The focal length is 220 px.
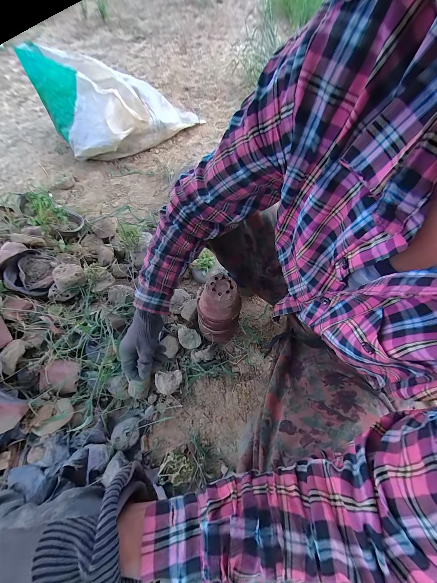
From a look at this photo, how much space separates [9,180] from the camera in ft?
3.44

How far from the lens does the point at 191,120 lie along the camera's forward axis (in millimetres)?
1103

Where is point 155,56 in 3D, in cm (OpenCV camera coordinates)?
(-35.3, -132.0, 128.9)

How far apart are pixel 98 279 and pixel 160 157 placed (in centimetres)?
70.5

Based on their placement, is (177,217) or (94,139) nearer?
(177,217)

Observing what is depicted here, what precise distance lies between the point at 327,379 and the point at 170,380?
37.9 cm

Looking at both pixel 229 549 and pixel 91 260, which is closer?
pixel 229 549

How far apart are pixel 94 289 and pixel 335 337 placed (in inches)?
24.51

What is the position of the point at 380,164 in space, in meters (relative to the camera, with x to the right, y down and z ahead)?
(0.110, -0.085, 0.149)

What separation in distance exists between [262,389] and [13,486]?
0.51m

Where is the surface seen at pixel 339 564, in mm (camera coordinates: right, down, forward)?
(83, 188, 139)

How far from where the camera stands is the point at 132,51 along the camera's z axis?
53.82 inches

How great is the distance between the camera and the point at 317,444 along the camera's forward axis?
0.24 m

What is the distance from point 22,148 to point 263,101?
5.153 feet

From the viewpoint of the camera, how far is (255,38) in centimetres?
108.1

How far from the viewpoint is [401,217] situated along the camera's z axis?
151 mm

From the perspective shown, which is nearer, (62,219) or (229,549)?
(229,549)

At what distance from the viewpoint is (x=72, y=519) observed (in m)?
0.14

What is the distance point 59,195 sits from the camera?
0.95 metres

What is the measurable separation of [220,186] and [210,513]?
1.048 ft

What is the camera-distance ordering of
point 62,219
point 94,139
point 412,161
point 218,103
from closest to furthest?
1. point 412,161
2. point 62,219
3. point 94,139
4. point 218,103

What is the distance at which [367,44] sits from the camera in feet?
0.46

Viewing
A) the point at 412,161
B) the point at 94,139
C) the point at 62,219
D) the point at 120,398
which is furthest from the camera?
the point at 94,139
